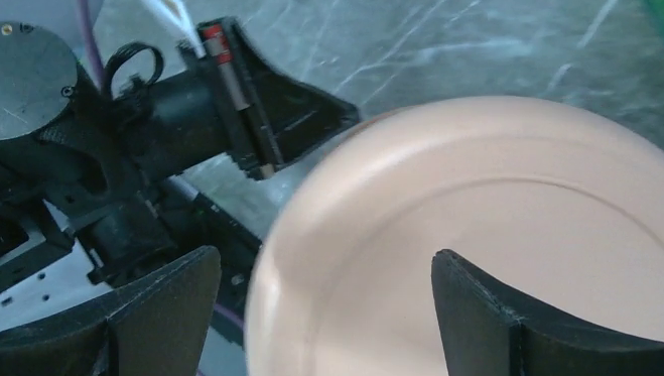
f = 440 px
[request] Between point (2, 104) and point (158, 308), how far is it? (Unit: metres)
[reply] About 0.140 metres
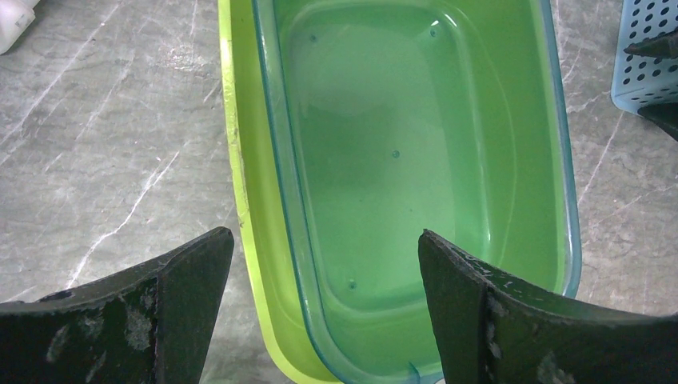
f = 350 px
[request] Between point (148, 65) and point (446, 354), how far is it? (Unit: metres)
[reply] About 0.313 metres
